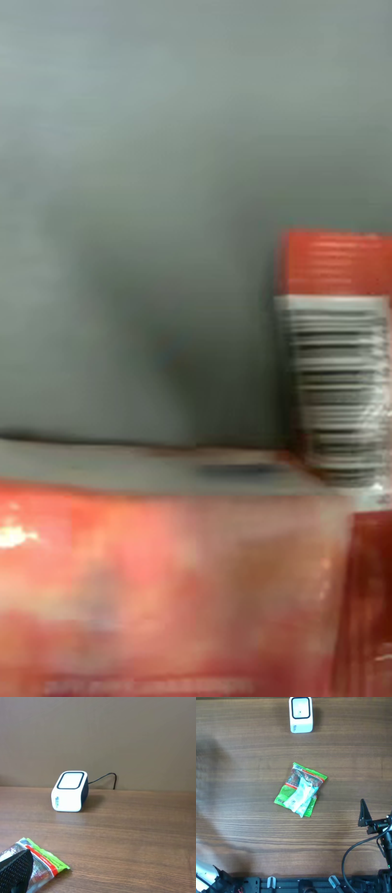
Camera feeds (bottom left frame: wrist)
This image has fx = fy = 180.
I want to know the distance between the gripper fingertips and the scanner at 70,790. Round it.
Around 43 centimeters.
